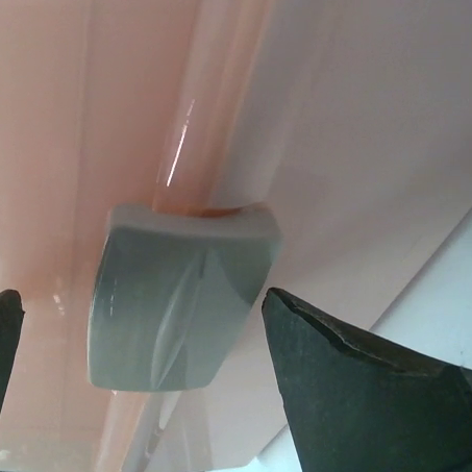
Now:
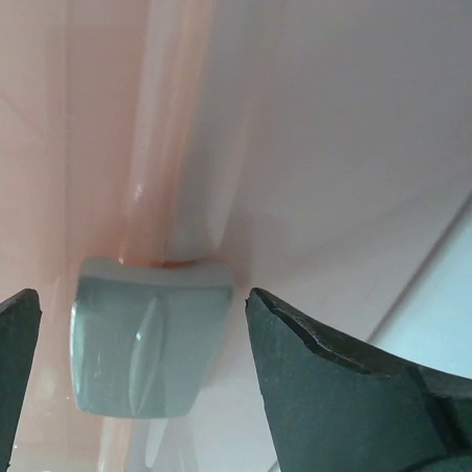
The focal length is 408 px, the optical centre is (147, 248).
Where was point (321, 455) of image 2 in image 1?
on the gripper
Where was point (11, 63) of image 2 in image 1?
out of view
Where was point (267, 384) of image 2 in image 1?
on the gripper
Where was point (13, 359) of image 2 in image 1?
on the gripper
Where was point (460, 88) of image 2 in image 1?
out of view
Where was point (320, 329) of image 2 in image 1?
on the gripper
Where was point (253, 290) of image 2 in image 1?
on the gripper
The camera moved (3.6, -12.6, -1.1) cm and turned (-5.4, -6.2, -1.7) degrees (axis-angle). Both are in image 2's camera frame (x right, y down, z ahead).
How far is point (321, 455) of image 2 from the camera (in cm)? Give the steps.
Match in image 1: it moves with the camera, so can't triangulate
Estimated depth ≈ 8.8 cm
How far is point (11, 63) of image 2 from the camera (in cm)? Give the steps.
Match in image 1: out of view, so can't triangulate
Estimated depth ≈ 11.2 cm
